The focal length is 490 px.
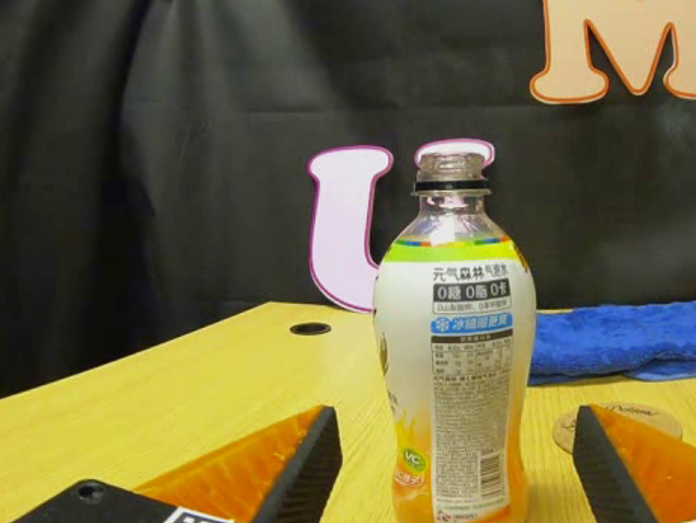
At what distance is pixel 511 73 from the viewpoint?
0.579 meters

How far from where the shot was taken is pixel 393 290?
15.4cm

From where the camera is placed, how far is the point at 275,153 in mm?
712

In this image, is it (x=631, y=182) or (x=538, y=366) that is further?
(x=631, y=182)

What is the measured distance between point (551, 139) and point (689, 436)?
0.477 meters

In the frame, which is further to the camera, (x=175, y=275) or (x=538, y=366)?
(x=175, y=275)

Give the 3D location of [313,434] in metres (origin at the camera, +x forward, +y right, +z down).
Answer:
(0.129, -0.012, 0.055)

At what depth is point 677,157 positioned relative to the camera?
0.518 m

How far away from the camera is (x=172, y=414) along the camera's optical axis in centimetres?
34.0

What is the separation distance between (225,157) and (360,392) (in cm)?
49.1

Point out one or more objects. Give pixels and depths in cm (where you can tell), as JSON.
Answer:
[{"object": "water bottle", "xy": [453, 360]}, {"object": "round coaster", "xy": [652, 417]}, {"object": "wooden table", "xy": [103, 437], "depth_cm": 28.9}]

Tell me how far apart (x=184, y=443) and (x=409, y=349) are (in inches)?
8.75

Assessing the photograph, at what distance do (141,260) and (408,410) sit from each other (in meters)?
0.664

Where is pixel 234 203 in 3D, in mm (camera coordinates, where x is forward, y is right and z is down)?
(737, -179, -97)

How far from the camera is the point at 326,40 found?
0.665 m

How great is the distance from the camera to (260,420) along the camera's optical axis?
335 mm

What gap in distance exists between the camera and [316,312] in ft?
2.271
